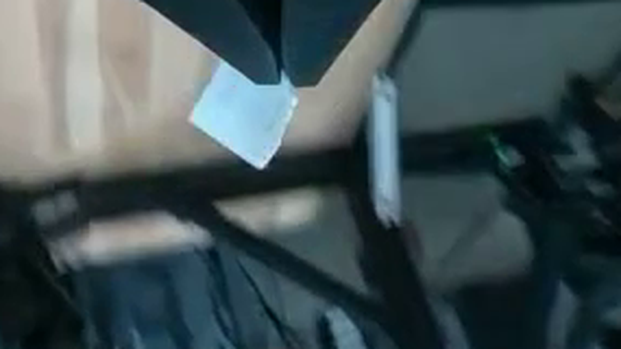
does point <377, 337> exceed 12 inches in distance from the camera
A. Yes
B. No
A.
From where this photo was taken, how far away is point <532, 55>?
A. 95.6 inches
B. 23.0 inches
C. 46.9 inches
A.
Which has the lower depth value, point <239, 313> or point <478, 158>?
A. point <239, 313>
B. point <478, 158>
B.
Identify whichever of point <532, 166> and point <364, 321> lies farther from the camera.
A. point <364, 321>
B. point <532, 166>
B.
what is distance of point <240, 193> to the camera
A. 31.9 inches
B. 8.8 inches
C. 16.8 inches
A.
